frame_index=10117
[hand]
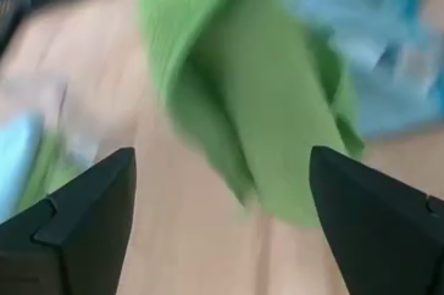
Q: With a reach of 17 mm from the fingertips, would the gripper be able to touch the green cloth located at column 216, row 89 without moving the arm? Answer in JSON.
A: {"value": false}
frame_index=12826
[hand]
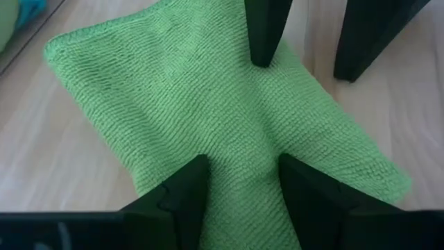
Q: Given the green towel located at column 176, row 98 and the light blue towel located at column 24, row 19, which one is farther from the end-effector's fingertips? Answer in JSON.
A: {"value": "light blue towel"}
